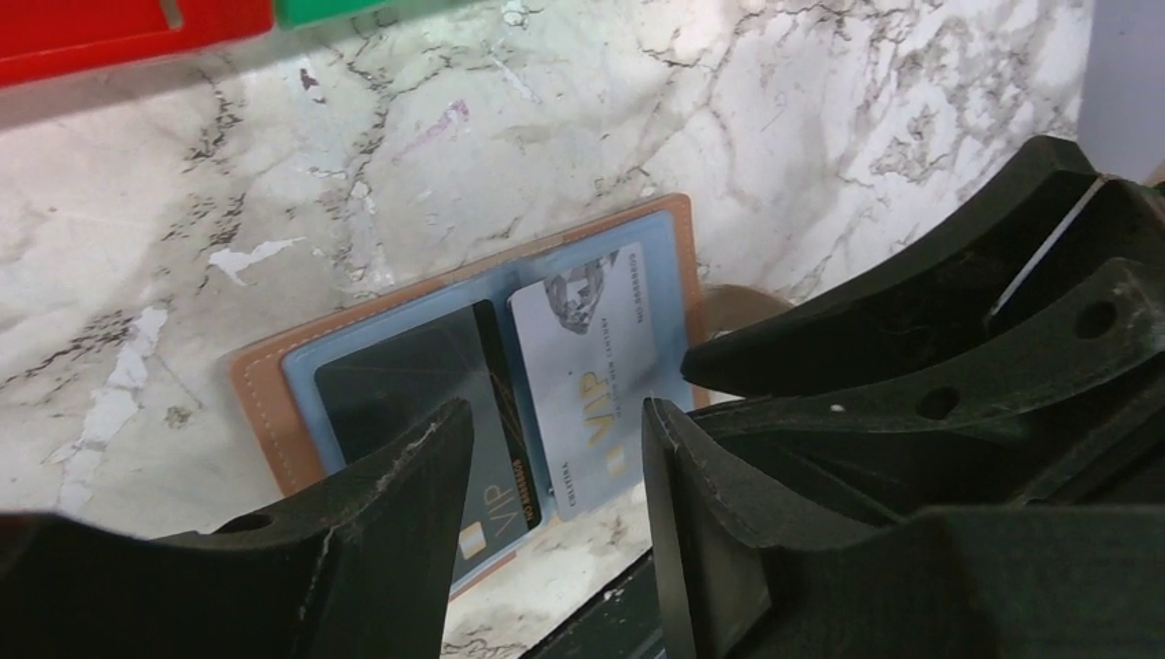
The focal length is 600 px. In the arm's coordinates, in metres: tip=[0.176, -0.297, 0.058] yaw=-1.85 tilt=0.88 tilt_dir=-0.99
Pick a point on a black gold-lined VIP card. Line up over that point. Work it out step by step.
Black gold-lined VIP card: at (438, 363)
Going straight down, the gripper lands at: (482, 374)
Gap right in the picture ≈ -0.013 m
Gap up in the picture ≈ 0.006 m
Picture right, in the arm's axes = (cos(yaw), sin(yaw)) = (cos(-1.85), sin(-1.85)) = (-0.276, -0.961)
Picture up, in the arm's axes = (-sin(yaw), cos(yaw)) = (0.961, -0.276)
Move = gap right × picture right + gap up × picture up = -0.013 × (-0.276, -0.961) + 0.006 × (0.961, -0.276) = (0.009, 0.011) m
Goal = tip + move = (0.176, -0.297) + (0.009, 0.011) = (0.185, -0.286) m
Distance to move = √(0.009² + 0.011²) = 0.014 m
Lined up to begin with (within 0.02 m)? 0.014 < 0.02, so yes
